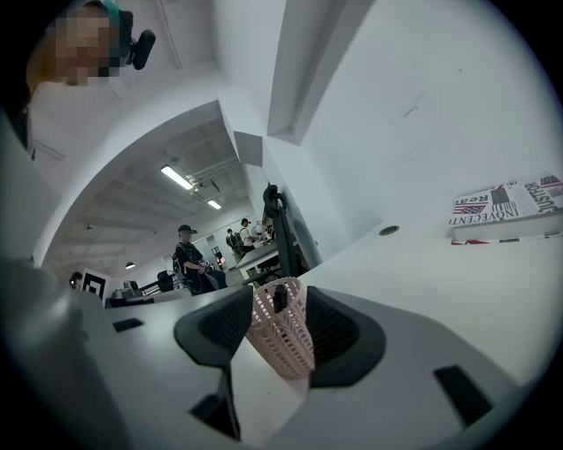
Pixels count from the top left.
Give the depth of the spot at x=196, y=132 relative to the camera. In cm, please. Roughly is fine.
Roughly 191 centimeters.
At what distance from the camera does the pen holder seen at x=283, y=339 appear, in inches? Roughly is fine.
4 inches from the camera.
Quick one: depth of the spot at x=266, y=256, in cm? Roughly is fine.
Approximately 134 centimeters.
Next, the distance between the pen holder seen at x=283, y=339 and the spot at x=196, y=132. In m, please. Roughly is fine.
About 3.00 meters apart.
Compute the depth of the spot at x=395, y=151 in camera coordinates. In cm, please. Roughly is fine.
Approximately 30 centimeters.
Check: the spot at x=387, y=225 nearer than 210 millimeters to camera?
No.
